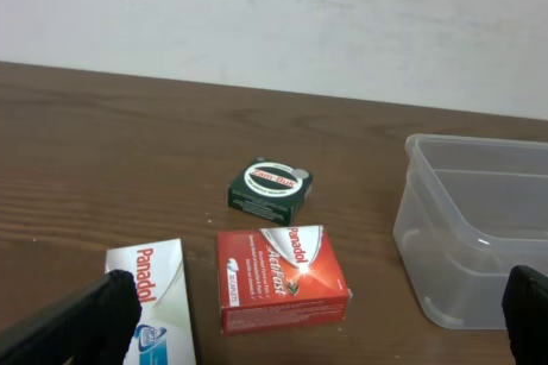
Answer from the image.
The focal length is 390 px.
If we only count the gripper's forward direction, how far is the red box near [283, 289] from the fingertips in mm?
123mm
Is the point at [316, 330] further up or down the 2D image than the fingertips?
Down
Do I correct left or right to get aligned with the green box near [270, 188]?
Left
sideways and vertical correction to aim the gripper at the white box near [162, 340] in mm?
86mm to the left; 122mm down
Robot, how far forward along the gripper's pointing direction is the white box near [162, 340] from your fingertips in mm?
80mm
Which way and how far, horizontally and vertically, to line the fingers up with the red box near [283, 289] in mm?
19mm to the left; 126mm down
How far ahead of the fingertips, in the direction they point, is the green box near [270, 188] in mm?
238mm
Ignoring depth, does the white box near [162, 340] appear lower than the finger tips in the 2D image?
Yes
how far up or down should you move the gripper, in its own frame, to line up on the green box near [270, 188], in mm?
116mm down
